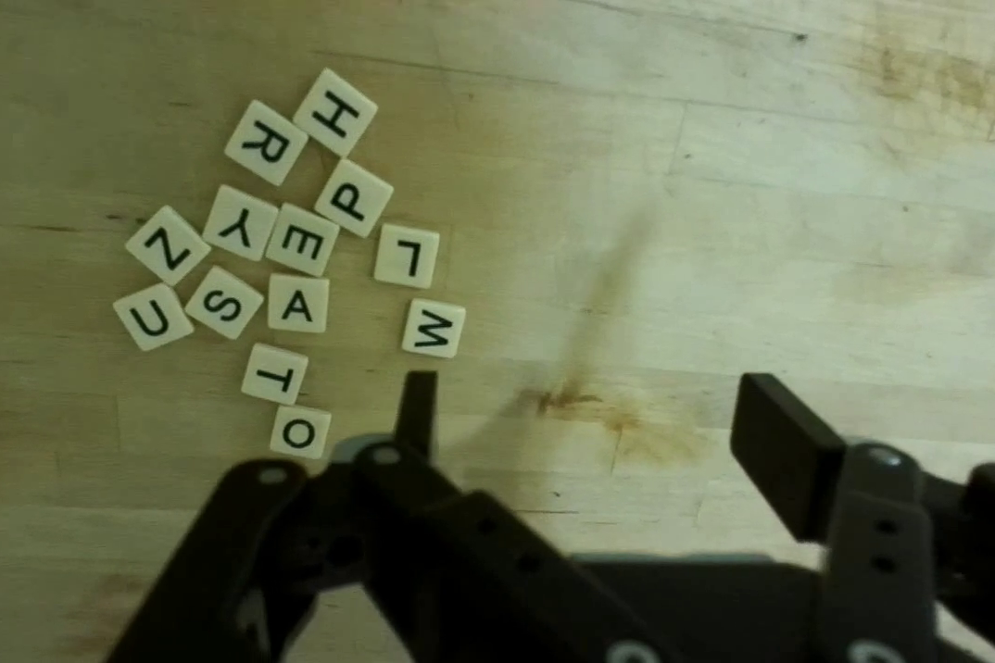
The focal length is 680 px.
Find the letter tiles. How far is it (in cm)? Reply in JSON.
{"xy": [302, 243], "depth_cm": 21.5}
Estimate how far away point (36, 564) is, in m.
0.255
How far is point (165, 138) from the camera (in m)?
0.202
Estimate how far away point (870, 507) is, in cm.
9.7
